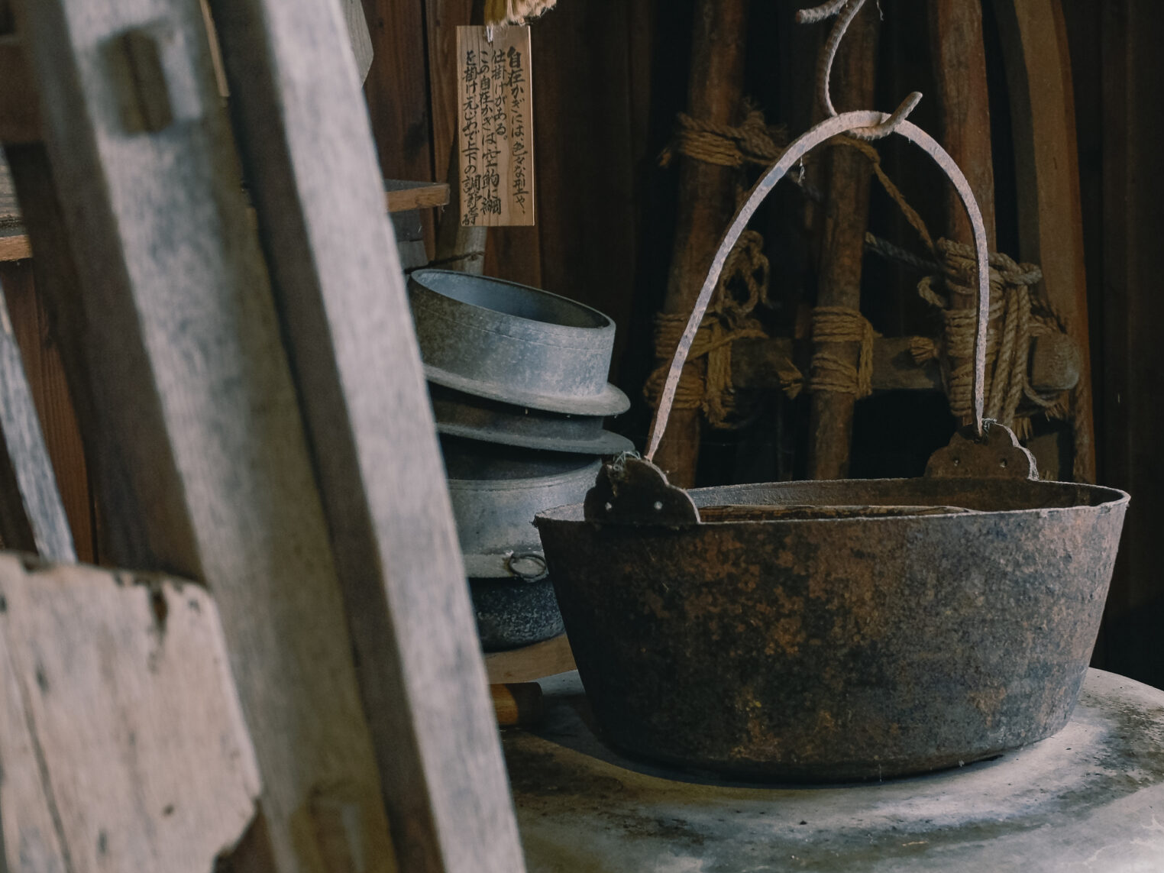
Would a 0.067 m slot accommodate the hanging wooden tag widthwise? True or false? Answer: True
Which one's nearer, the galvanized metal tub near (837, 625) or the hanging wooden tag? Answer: galvanized metal tub
